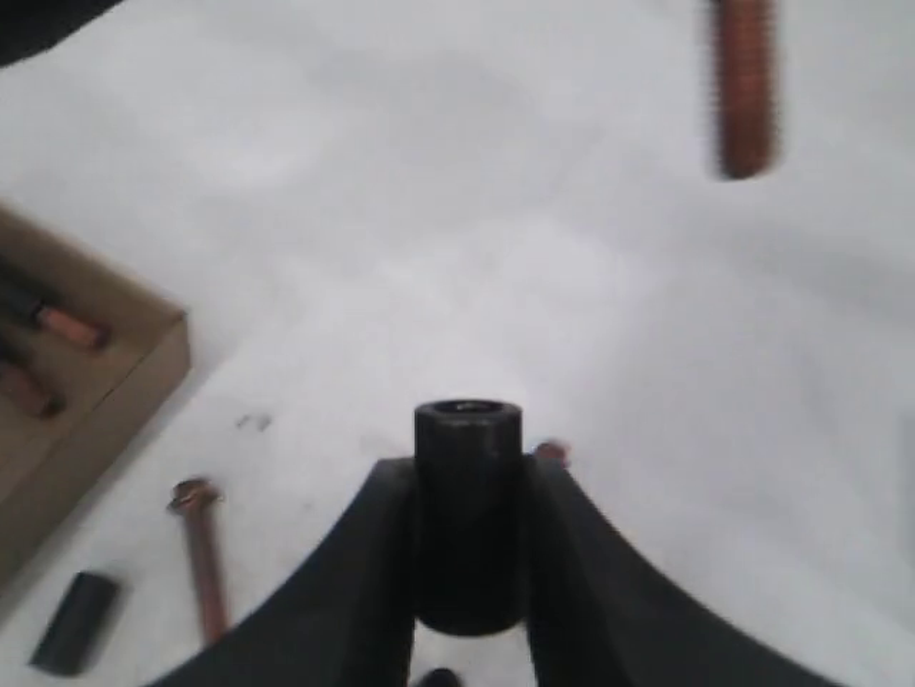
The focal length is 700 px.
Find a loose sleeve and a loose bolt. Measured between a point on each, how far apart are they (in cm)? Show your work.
Loose sleeve: pixel (75, 621), depth ≈ 29.3 cm
Loose bolt: pixel (200, 558), depth ≈ 32.8 cm
Offset in the image plane ≈ 4.1 cm
Depth offset = 32.8 − 29.3 = 3.5 cm
Total distance = √(offset in the image plane² + depth offset²) = √(4.1² + 3.5²) = 5.4 cm
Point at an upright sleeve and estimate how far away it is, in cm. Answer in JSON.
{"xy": [468, 550], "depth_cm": 10.4}
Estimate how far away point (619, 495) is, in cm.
42.1
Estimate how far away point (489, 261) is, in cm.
52.2
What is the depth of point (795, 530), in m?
0.437
